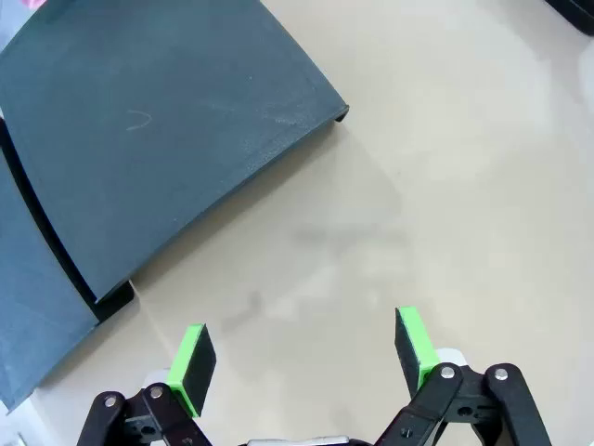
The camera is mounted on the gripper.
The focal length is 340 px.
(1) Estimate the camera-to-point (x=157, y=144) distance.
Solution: Point (x=157, y=144) lies at roughly 194mm from the camera.
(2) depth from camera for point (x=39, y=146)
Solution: Point (x=39, y=146) has a depth from the camera of 195mm.
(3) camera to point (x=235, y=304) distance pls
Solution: In this image, the depth of point (x=235, y=304) is roughly 251mm.
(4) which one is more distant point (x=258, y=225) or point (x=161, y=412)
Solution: Of point (x=258, y=225) and point (x=161, y=412), the one with the larger depth is point (x=258, y=225).
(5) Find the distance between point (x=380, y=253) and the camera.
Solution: In camera coordinates, point (x=380, y=253) has a depth of 237mm.
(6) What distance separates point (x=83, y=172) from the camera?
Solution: The distance from the camera to point (x=83, y=172) is 197mm.
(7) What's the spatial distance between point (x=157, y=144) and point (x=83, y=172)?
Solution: The actual distance between point (x=157, y=144) and point (x=83, y=172) is close to 62mm.
